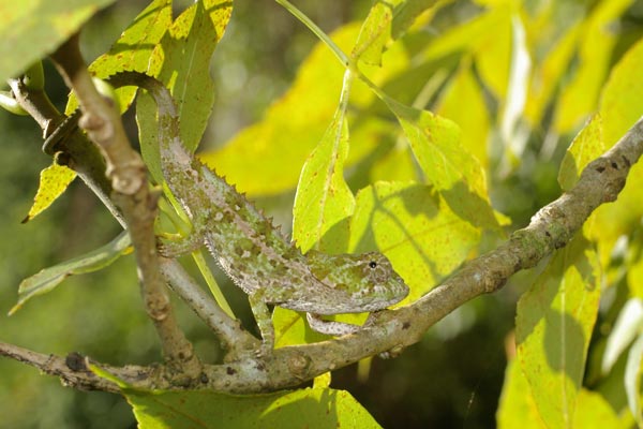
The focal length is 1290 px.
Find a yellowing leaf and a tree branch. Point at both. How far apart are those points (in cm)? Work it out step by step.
Yellowing leaf: at (324, 192), depth ≈ 47.2 cm
Tree branch: at (129, 202), depth ≈ 33.5 cm
Gap across the image ≈ 5.1 cm
Depth gap = 47.2 − 33.5 = 13.7 cm
Total distance = √(gap across the image² + depth gap²) = √(5.1² + 13.7²) = 14.6 cm
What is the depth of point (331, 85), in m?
0.681
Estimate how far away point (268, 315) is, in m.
0.483
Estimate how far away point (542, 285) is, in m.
0.496
